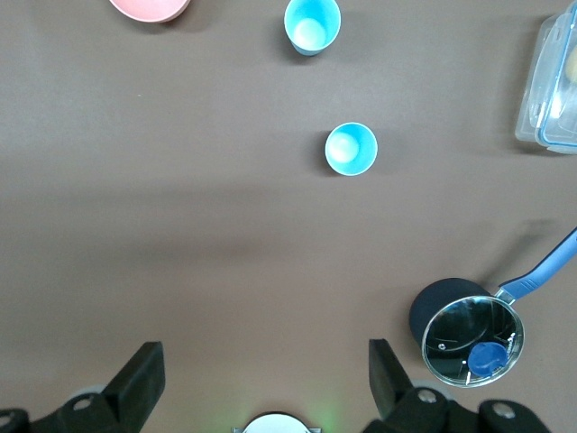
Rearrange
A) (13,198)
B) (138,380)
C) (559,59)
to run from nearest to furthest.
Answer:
(138,380) → (559,59) → (13,198)

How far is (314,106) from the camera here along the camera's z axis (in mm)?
576

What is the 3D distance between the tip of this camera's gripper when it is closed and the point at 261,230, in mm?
461

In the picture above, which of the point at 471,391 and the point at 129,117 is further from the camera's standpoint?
the point at 471,391

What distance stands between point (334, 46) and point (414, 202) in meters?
0.292

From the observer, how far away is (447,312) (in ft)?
1.896

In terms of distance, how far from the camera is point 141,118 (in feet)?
1.903

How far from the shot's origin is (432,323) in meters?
0.580

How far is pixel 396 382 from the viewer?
0.375 ft

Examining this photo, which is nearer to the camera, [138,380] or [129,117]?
[138,380]

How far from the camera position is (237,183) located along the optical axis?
60.4cm

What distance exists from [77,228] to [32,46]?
0.303 meters

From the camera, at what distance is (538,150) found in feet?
1.929

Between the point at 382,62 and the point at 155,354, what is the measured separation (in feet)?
1.831

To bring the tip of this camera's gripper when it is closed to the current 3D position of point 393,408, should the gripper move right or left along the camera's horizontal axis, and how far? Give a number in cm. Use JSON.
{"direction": "right", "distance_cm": 4.3}

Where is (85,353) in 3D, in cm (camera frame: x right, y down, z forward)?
(-40.3, 26.5, 67.8)

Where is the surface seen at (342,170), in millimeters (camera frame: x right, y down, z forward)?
(82, -75, 558)

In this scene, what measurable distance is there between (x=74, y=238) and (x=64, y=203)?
0.065m

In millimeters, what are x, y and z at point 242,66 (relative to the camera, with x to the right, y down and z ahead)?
(-77, -245, 562)

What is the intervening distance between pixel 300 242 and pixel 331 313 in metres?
0.152

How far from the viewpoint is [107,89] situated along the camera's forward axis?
57.0 cm

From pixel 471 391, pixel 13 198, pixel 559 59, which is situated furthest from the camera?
pixel 471 391

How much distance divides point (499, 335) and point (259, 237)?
436 millimetres

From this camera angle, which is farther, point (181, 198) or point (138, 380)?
point (181, 198)

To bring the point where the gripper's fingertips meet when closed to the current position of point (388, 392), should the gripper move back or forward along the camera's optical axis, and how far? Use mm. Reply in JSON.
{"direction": "back", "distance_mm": 45}

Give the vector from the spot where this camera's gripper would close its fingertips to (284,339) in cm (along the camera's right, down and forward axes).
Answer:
(-0.1, 17.4, 50.6)

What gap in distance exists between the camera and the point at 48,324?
26.14 inches
